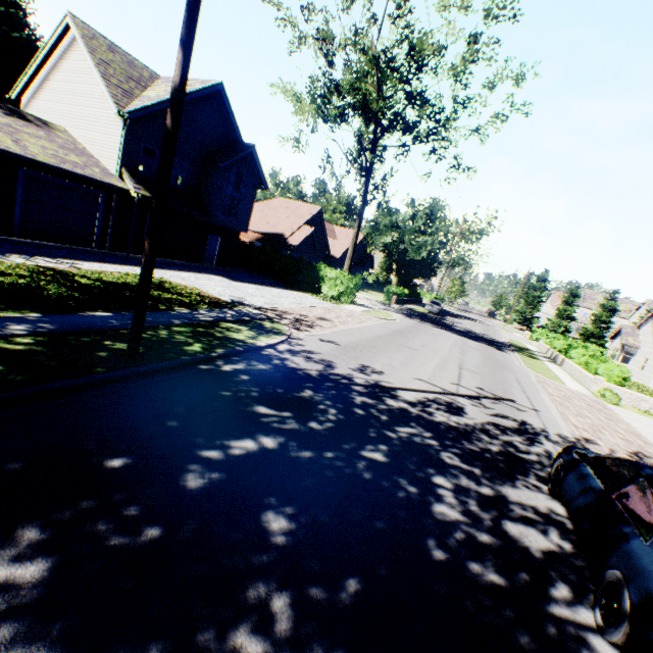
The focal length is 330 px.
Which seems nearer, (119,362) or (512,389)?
(119,362)

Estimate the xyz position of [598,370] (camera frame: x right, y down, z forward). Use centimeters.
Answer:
(1614, 263, 1938)

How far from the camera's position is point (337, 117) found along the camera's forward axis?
2430 cm

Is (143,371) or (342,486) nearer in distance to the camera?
(342,486)

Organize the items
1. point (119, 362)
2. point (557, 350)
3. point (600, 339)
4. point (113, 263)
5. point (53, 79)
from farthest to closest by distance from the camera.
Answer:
point (600, 339), point (557, 350), point (53, 79), point (113, 263), point (119, 362)

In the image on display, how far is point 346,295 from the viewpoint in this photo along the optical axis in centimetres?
2533

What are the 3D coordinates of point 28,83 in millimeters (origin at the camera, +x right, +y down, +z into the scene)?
(-17924, -14615, 19609)

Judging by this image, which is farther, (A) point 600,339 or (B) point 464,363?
(A) point 600,339

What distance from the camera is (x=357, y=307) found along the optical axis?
81.4 ft

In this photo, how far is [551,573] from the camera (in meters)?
4.34

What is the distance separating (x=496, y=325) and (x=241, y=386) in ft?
190

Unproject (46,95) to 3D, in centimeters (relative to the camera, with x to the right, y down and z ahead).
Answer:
(-1650, -1361, 1923)

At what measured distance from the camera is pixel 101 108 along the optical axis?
56.4 ft

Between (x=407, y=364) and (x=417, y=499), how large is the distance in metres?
8.03

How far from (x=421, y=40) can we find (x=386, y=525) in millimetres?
20709

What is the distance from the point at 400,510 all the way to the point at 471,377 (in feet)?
34.8

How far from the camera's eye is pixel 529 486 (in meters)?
6.41

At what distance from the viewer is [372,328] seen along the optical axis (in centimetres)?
1850

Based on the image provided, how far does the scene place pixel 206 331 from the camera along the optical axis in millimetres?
9469

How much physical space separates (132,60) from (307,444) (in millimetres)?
25858

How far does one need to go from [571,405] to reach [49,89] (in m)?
32.1

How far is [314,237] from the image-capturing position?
33.6 m

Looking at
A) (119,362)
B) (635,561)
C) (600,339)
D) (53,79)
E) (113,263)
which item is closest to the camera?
(635,561)
